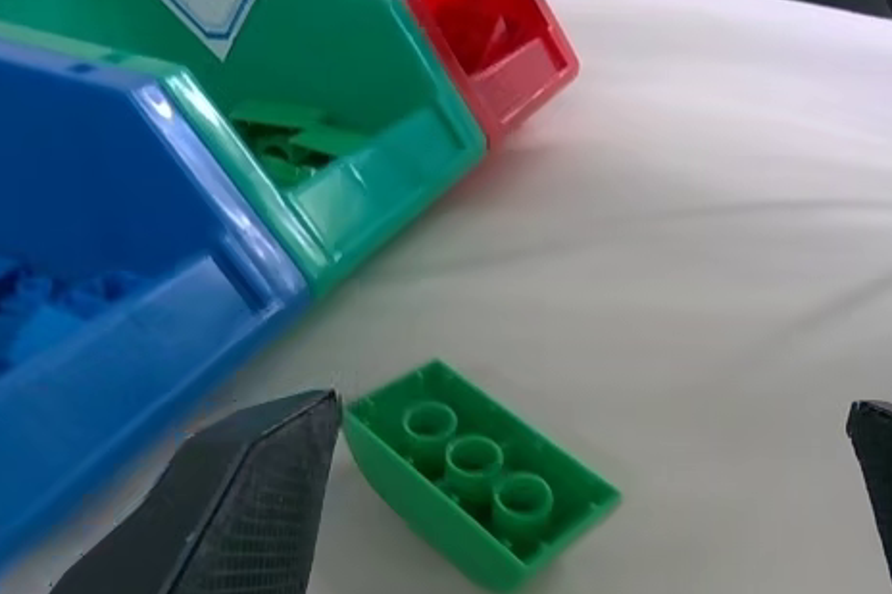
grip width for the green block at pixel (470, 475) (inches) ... 1.4
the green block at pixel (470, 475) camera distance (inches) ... 6.5
